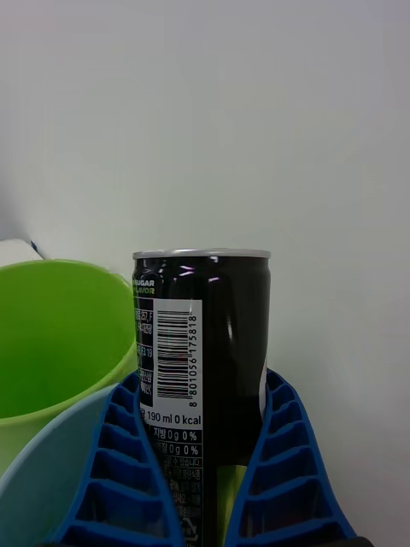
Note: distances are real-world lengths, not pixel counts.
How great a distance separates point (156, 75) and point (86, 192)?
225 mm

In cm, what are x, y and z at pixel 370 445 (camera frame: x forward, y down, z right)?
(28.0, 14.3, 14.2)

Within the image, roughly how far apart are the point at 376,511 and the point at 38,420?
0.301 metres

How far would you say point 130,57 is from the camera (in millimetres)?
333

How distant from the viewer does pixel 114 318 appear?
32.1 centimetres

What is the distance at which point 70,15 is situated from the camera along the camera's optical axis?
1.243 ft

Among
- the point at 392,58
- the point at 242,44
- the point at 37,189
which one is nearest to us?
the point at 392,58

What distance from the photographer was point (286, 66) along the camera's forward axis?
228 millimetres

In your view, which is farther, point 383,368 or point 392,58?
point 383,368

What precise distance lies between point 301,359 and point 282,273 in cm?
8.2

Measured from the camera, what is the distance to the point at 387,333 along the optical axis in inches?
9.45

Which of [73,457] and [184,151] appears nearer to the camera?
[73,457]

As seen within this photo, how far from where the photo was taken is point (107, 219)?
18.60 inches

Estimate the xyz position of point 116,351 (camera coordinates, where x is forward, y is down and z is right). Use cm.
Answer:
(33.6, 7.6, -8.5)

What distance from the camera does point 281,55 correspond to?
0.228 meters

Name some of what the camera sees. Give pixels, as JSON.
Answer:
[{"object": "can", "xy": [206, 342]}]

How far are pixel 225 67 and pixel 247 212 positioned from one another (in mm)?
116

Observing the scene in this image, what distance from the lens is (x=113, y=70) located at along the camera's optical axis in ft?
1.174
